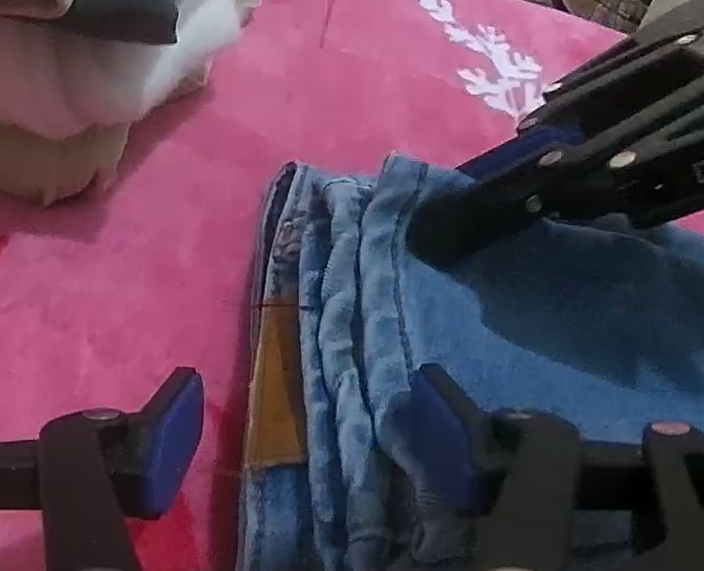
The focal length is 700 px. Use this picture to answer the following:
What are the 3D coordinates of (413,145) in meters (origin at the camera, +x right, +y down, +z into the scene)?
(0.030, -0.066, 0.327)

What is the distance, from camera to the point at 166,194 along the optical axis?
0.257m

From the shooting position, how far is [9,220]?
0.222m

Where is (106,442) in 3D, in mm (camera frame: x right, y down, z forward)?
(-36, 24, 98)

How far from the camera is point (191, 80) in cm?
29.4

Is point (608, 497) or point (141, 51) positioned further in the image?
point (141, 51)

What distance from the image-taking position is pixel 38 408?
18.2cm

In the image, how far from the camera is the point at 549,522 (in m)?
0.075

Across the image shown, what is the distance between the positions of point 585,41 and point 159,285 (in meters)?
0.393

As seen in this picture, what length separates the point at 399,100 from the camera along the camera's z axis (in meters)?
0.351

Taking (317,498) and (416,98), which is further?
(416,98)

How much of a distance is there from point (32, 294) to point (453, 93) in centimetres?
25.5

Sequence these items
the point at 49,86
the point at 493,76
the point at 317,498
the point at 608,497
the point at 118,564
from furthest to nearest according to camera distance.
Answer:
1. the point at 493,76
2. the point at 49,86
3. the point at 317,498
4. the point at 608,497
5. the point at 118,564

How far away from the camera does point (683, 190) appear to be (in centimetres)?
18.7

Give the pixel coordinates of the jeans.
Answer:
[630,329]

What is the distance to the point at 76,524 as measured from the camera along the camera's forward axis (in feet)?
0.237

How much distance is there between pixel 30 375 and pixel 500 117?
0.282 meters
